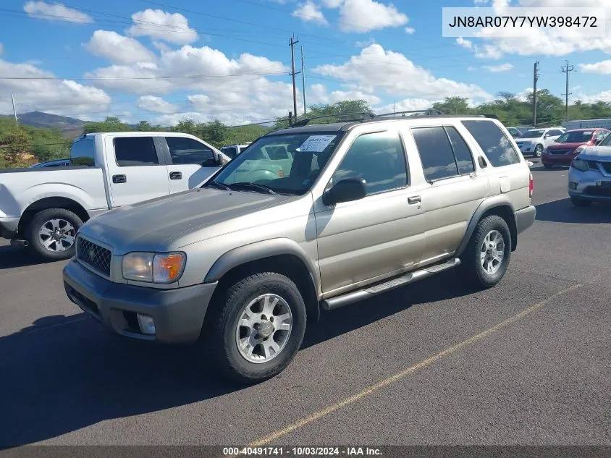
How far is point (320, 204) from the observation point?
3934mm

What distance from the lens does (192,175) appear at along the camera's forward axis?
887 centimetres

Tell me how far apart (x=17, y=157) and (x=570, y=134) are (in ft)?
99.4

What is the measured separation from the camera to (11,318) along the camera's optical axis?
522 cm

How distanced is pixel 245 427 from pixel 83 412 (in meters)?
1.13

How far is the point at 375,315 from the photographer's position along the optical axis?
4.92 metres

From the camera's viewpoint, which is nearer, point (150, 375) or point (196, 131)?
point (150, 375)

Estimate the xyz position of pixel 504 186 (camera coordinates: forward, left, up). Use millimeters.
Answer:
(5553, -2177, 467)

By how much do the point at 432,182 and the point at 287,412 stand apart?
2.60 m

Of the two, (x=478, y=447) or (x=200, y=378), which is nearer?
(x=478, y=447)

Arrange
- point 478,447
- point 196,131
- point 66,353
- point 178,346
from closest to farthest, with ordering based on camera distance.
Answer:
point 478,447 → point 178,346 → point 66,353 → point 196,131

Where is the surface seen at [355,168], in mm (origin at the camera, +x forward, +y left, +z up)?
(4293, -425, 507)

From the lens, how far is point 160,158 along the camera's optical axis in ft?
28.5

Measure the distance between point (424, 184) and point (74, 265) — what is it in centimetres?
309

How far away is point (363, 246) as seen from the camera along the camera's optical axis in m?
4.18

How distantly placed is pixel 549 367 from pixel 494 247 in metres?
1.98

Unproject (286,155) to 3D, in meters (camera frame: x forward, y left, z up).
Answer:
(4.64, 0.17, 0.67)

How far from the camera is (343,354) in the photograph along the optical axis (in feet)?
13.4

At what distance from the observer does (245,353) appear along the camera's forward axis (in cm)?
354

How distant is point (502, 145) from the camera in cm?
585

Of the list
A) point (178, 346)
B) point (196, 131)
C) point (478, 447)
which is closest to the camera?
point (478, 447)

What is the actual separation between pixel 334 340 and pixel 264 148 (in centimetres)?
199

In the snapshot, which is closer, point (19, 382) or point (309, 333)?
point (19, 382)
